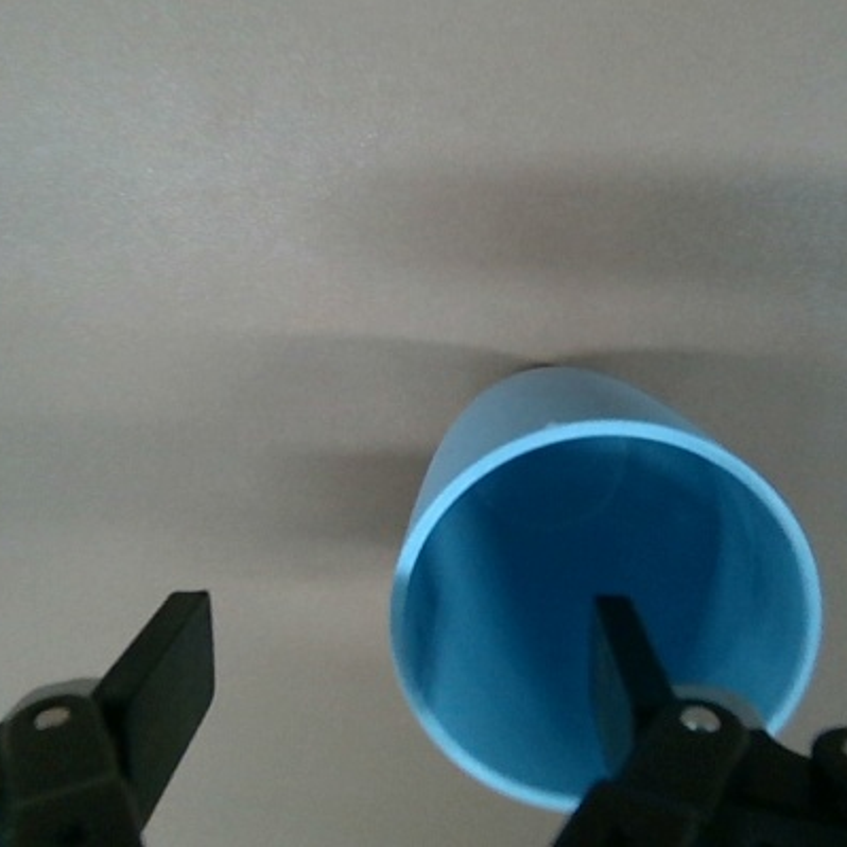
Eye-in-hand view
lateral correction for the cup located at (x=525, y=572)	Right.
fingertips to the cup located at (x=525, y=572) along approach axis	0.058m.
